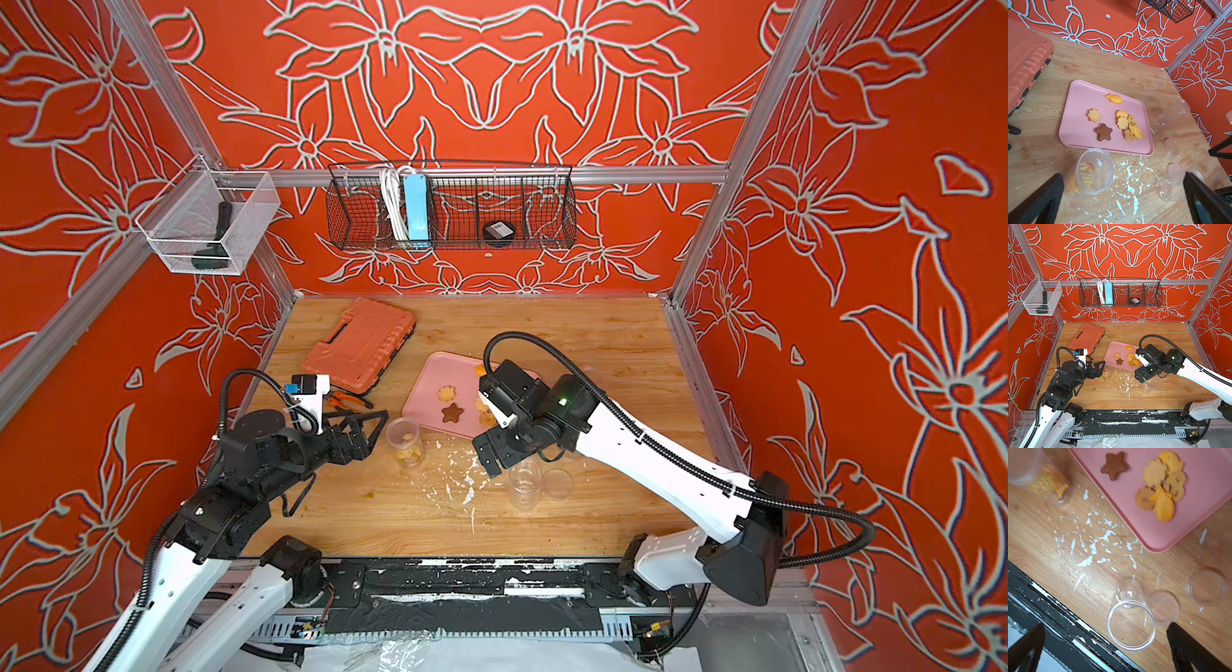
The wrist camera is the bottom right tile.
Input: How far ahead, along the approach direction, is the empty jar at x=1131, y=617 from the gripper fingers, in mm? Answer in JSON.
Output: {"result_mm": 136}
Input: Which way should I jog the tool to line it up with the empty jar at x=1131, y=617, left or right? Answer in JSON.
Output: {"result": "right"}
